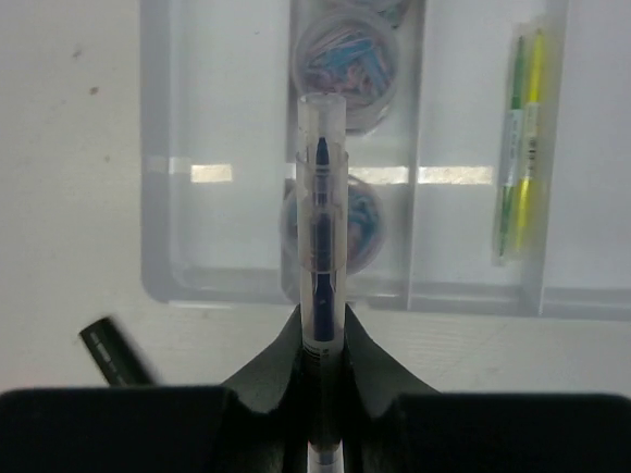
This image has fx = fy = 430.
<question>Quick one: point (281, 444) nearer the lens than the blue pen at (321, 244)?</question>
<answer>Yes</answer>
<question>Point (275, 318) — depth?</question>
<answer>About 30.5 cm</answer>
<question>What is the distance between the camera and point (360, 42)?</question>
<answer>About 23.4 cm</answer>
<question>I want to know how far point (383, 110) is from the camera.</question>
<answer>About 24.6 cm</answer>
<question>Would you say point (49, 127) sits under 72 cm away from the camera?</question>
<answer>Yes</answer>
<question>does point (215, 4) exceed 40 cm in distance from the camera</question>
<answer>No</answer>
